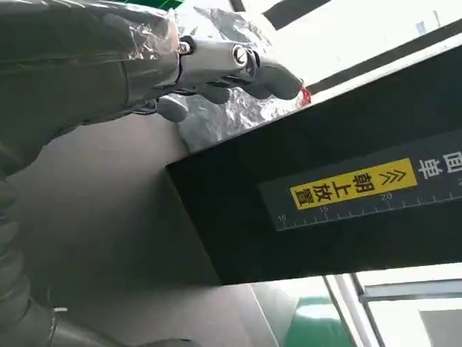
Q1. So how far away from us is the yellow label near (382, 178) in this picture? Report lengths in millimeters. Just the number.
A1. 215

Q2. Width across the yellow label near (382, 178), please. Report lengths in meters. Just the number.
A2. 0.020

